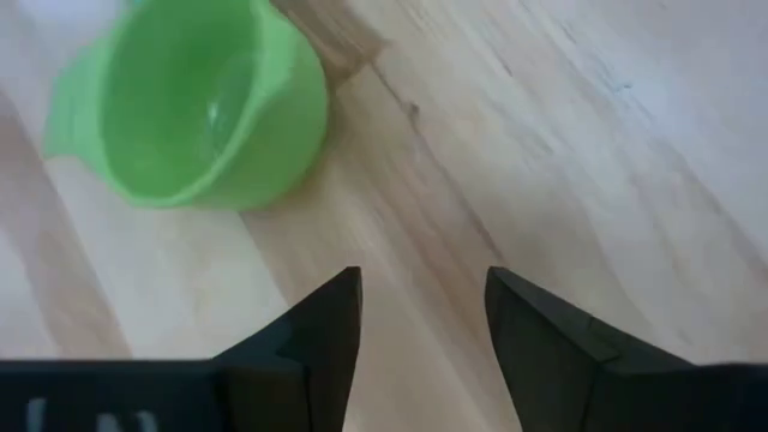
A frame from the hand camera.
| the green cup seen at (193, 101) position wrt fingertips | 87mm to the left, 45mm up, 60mm forward |
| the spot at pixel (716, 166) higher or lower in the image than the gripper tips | higher |
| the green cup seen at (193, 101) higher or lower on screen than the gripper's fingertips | higher |
